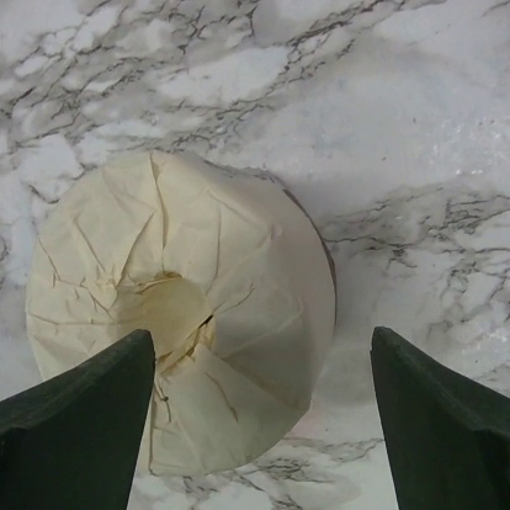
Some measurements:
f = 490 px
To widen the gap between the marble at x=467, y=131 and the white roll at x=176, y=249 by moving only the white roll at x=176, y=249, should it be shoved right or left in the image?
left
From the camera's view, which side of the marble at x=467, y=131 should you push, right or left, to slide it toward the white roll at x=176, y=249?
right
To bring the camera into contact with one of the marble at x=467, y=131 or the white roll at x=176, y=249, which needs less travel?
the white roll
